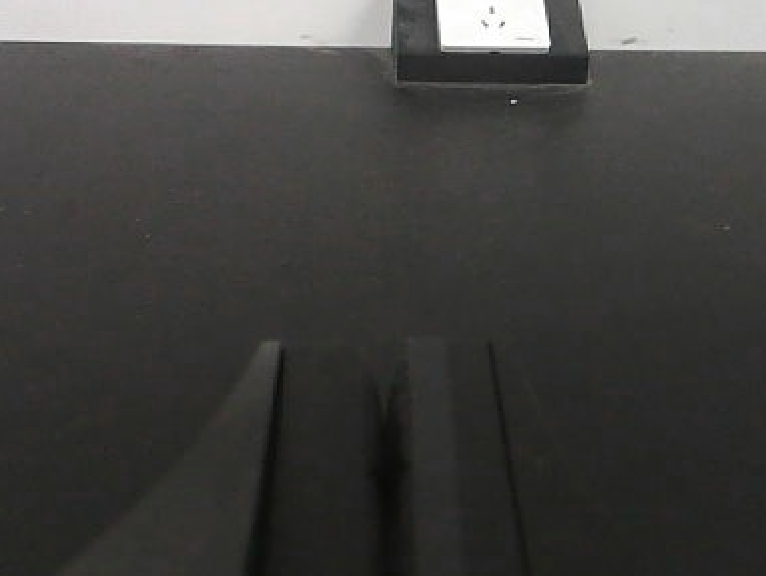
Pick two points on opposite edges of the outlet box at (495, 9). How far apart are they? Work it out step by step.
Actual size ≈ 8.4 cm
Edge pixels: (438, 9), (546, 9)
Size in the image = 546 − 438 = 108 px
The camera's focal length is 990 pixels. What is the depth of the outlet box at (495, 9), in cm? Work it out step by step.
Depth = focal length × actual size / size in the image = 990 × 8.4 / 108 = 77.0 cm
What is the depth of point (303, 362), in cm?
11.4
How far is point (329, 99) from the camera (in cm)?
71.0
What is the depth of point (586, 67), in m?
0.75
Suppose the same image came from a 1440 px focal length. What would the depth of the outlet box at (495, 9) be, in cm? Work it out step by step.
Depth = focal length × actual size / size in the image = 1440 × 8.4 / 108 = 112.0 cm
